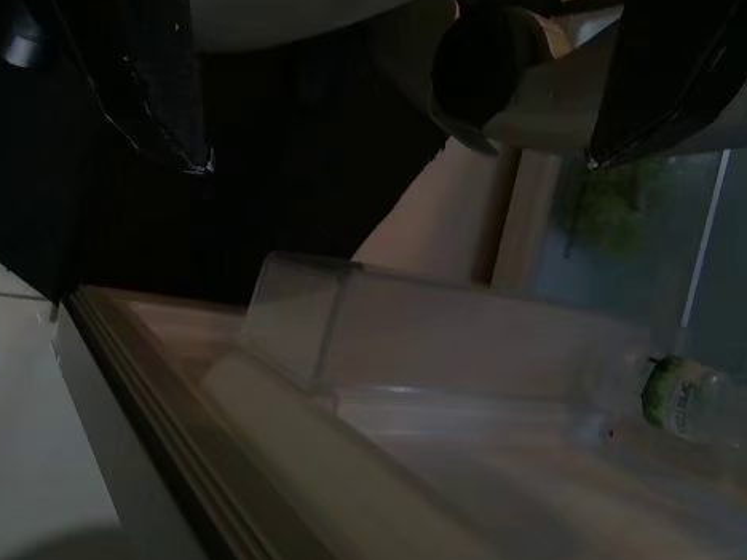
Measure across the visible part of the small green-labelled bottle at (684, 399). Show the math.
True size ≈ 5.7 cm
Edges: (673, 434), (697, 362)
Size in pixels = √((697 − 673)² + (434 − 362)²) = 76 px
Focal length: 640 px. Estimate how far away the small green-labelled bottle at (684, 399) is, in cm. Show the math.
Depth = focal length × true size ÷ size in pixels = 640 × 5.7 ÷ 76 = 48.0 cm
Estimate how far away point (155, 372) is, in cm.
38.5
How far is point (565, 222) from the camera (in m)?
0.882
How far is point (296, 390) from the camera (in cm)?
33.0
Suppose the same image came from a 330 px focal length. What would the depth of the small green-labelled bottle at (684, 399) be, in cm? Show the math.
Depth = focal length × true size ÷ size in pixels = 330 × 5.7 ÷ 76 = 24.8 cm
